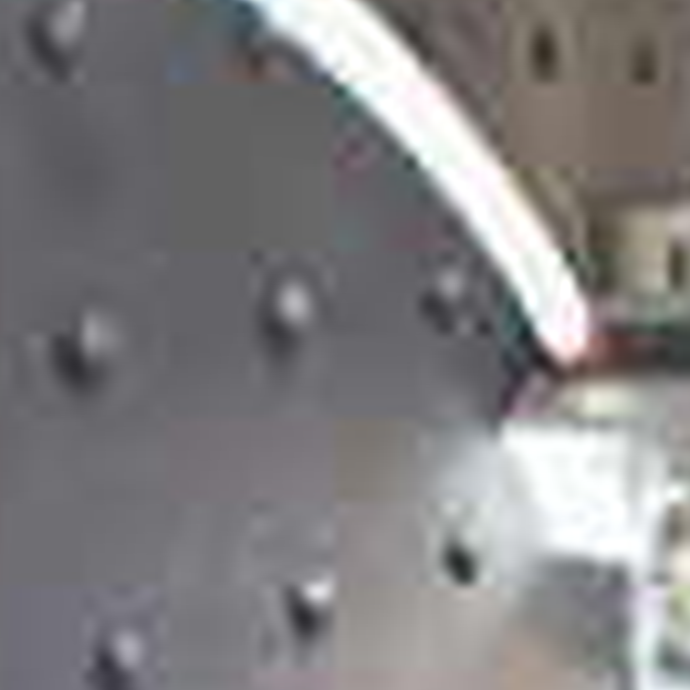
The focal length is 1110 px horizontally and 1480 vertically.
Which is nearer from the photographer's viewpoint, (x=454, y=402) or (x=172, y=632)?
(x=172, y=632)

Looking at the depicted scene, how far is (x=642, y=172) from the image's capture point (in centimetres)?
16.7

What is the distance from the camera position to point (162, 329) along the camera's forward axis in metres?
0.114

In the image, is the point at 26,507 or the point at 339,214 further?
the point at 339,214

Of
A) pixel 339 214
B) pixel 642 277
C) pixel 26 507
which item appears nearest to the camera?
pixel 26 507

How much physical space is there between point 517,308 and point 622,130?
1.29 inches

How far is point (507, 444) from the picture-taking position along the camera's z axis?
14.4 centimetres

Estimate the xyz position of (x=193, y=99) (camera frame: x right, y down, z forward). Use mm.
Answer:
(-16, -20, 118)

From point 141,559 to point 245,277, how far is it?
0.026 metres

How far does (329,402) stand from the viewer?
12.7 cm

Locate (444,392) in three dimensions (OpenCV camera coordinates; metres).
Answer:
(0.012, 0.004, 0.139)

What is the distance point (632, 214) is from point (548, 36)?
0.90 inches

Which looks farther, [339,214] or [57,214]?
[339,214]

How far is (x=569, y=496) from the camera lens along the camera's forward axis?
14.0cm

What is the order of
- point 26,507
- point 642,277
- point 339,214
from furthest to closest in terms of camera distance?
point 642,277
point 339,214
point 26,507

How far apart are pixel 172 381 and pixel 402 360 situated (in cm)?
3.2

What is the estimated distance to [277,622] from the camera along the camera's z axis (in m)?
0.122

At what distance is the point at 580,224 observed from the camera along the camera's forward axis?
157mm

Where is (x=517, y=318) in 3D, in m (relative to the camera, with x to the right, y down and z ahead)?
(0.023, -0.003, 0.147)

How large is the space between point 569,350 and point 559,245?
20 millimetres

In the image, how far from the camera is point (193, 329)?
0.116m

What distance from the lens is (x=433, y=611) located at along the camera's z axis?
13.6 centimetres

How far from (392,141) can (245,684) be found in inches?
2.04
